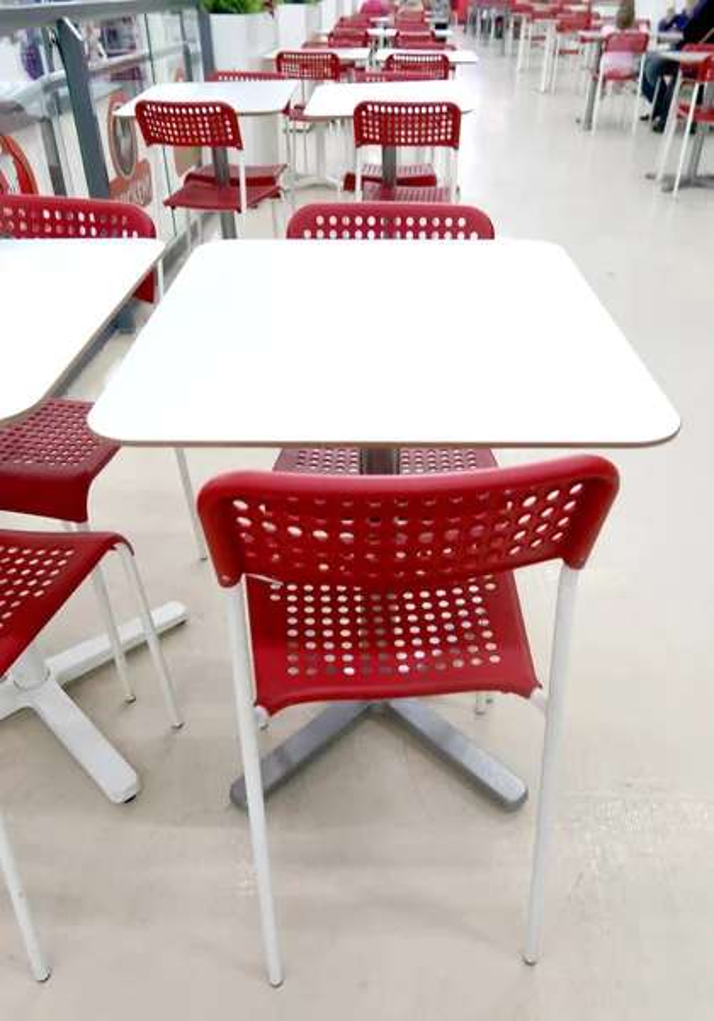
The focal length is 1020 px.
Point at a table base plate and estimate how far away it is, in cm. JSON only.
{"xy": [415, 725], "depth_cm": 161.6}
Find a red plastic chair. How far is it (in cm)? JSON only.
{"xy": [388, 584], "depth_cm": 105.6}
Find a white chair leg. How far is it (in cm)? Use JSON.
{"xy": [254, 776], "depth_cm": 117.6}
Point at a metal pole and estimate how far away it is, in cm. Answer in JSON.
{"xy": [89, 130], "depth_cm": 283.3}
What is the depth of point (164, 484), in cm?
233.1
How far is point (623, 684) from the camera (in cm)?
174.0
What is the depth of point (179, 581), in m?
1.992
